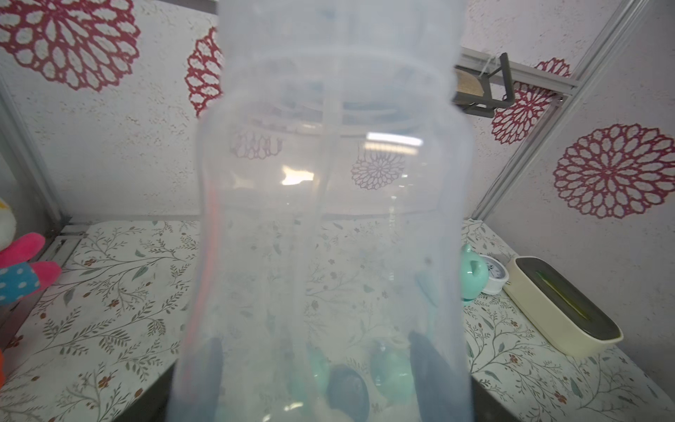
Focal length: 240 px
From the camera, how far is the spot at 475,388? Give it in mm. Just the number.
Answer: 69
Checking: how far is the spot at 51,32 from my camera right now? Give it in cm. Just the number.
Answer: 35.8
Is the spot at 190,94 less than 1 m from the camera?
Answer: Yes
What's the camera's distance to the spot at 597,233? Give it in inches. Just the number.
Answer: 23.3
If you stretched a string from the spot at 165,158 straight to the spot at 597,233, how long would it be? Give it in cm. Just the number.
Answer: 104.2
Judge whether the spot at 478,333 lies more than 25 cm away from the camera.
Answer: Yes
